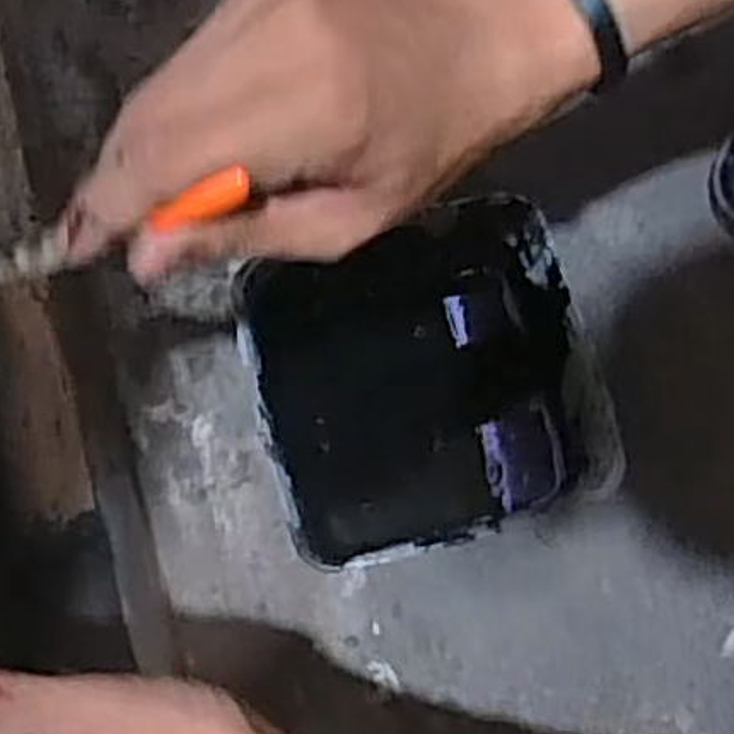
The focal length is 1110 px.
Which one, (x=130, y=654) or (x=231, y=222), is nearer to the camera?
(x=231, y=222)

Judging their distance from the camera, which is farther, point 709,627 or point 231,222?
point 709,627

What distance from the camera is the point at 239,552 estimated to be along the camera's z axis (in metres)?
0.565

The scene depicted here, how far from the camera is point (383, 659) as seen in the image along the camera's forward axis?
557 millimetres

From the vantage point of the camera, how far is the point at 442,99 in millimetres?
338

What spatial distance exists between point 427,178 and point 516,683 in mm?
309

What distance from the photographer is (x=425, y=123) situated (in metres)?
0.331

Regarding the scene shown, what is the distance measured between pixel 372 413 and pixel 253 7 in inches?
11.61

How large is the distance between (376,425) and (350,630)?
0.349 ft

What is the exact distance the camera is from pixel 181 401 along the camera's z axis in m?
0.590

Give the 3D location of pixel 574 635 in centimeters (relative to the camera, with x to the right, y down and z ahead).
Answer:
(10.6, 13.7, 56.0)

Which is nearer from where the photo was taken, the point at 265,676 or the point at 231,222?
the point at 231,222

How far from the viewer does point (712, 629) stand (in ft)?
1.831

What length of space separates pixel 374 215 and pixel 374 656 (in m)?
0.287

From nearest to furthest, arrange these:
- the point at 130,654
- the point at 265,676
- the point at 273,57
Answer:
the point at 273,57 < the point at 130,654 < the point at 265,676

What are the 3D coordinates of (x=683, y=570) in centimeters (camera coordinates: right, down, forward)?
(16.4, 10.6, 57.0)

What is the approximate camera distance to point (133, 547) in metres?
0.504

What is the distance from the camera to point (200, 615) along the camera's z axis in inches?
21.78

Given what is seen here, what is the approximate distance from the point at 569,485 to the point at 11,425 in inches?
10.20

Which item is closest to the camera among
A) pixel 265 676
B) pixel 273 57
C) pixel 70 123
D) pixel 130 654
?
pixel 273 57

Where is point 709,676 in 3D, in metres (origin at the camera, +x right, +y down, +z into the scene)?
(0.171, 0.155, 0.551)

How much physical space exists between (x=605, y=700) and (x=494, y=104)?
0.331 metres

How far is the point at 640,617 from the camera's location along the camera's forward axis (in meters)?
0.563
